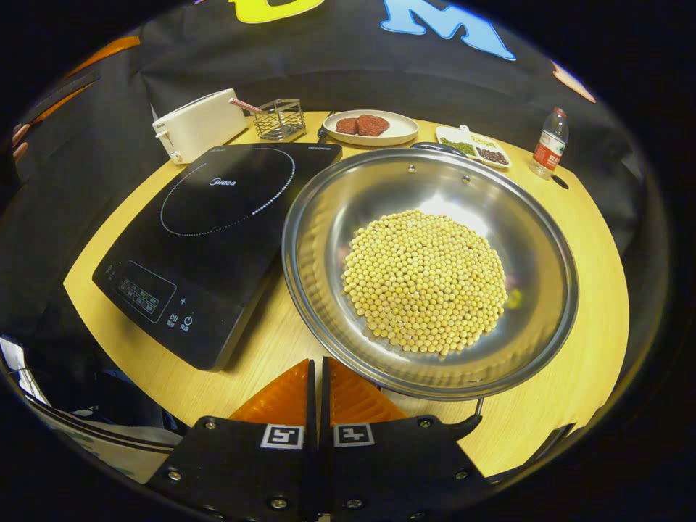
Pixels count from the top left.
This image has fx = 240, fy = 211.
Give me the range from the camera to the spot at (358, 435). Answer in metres. Use a full sentence. -> Measured from the camera, the spot at (358, 435) is 0.061 meters away.
Please report the distance between the lens and the divided dish located at (473, 148). Answer in metres. Use a full sentence. -> In camera coordinates, the divided dish located at (473, 148) has a depth of 0.392 meters.
hey which is further back, the spot at (357, 376) or the spot at (206, 320)
Use a full sentence. -> Looking at the spot at (357, 376) and the spot at (206, 320), the one further back is the spot at (206, 320).
Which lies at a shorter distance from the camera: the spot at (378, 182) or the spot at (380, 301)? Use a full sentence. -> The spot at (378, 182) and the spot at (380, 301) differ in depth, and the closer of them is the spot at (380, 301).
Tell me the distance between the camera and the spot at (345, 188). Answer in metres. Use a full sentence. -> The spot at (345, 188) appears at a camera distance of 0.233 meters.
